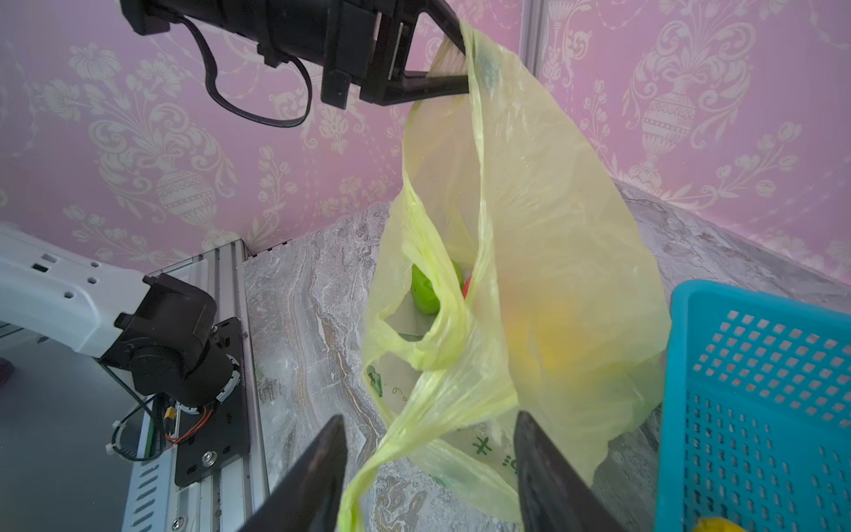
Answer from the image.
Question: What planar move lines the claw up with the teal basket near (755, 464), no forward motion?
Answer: 297 millimeters right / 188 millimeters down.

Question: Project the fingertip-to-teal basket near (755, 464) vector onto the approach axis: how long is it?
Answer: Approximately 97 millimeters.

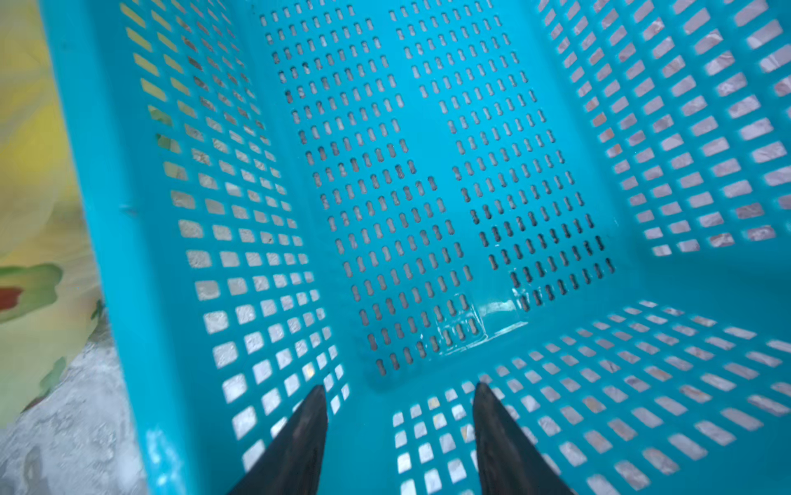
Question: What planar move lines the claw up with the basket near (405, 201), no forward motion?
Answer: 7 millimeters right / 26 millimeters up.

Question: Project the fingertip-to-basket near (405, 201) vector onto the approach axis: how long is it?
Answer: Approximately 115 millimeters.

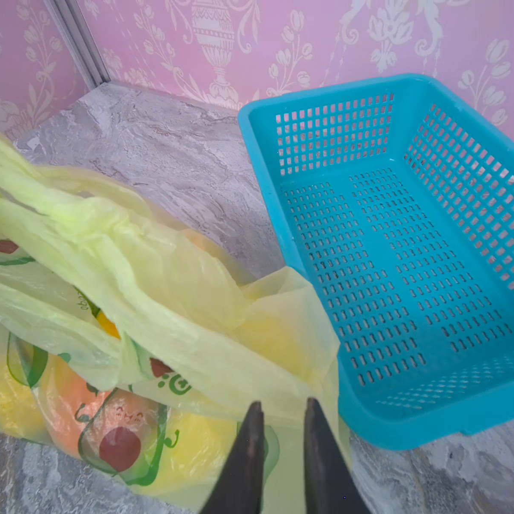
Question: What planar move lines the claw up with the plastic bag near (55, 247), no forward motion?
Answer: 96 millimeters left / 33 millimeters up.

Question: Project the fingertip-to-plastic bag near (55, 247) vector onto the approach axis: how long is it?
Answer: Approximately 51 millimeters.

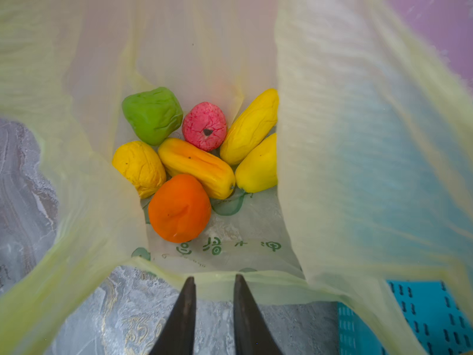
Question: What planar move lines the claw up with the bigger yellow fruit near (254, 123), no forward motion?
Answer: 59 millimeters right / 21 millimeters up.

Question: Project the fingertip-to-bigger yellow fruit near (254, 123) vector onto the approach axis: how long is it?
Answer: Approximately 211 millimeters.

